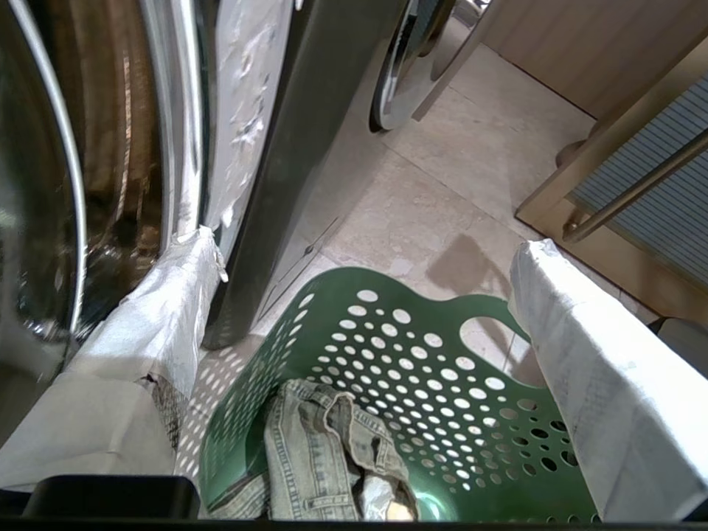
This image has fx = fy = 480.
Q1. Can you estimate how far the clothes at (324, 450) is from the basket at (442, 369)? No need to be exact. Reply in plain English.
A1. The distance of the basket at (442, 369) from the clothes at (324, 450) is about 7 in.

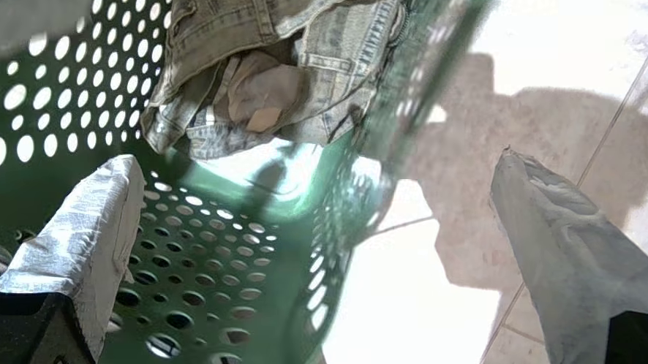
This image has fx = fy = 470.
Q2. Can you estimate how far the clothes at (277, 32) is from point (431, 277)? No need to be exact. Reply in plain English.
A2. The distance of point (431, 277) from the clothes at (277, 32) is about 13 in.

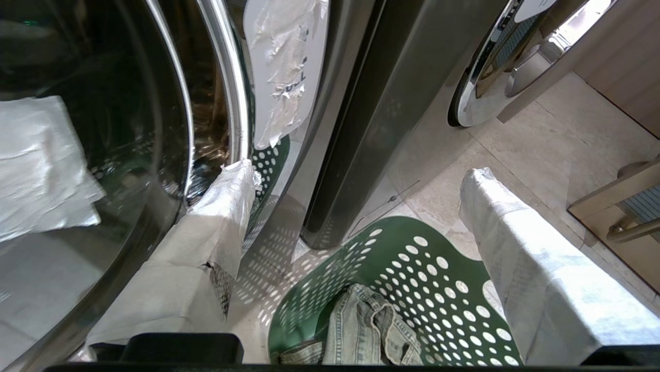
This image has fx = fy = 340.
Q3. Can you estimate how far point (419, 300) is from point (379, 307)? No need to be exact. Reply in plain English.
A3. The distance of point (379, 307) from point (419, 300) is about 3 in.

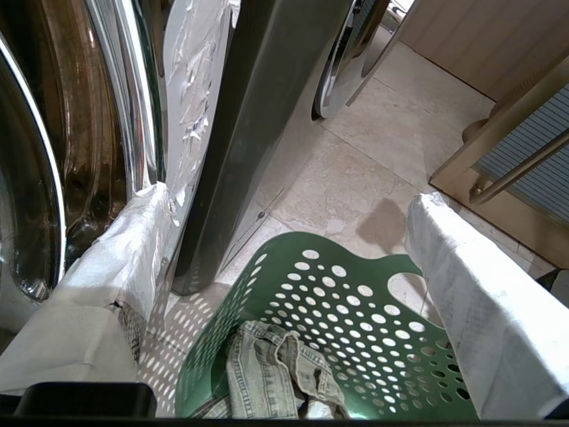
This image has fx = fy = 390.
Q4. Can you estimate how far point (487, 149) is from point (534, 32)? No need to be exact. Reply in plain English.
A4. The distance of point (534, 32) from point (487, 149) is about 22 in.

